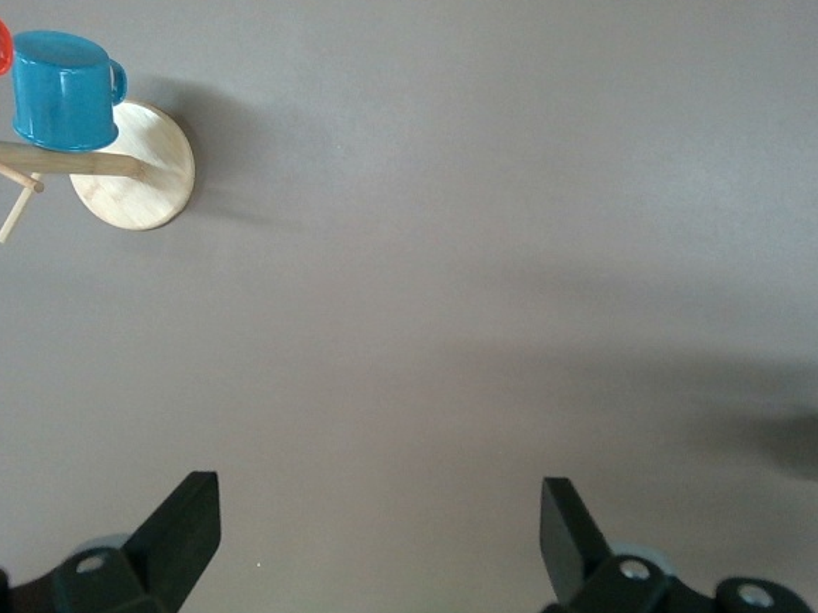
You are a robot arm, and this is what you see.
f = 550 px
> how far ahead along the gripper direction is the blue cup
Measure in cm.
Along the tool axis, the blue cup sits beyond the tool tip by 26.2 cm.
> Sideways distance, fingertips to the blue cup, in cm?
The off-center distance of the blue cup from the gripper centerline is 25.2 cm to the left.
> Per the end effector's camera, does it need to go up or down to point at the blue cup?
Going by the hand-eye camera, the hand must shift toward the blue cup up.
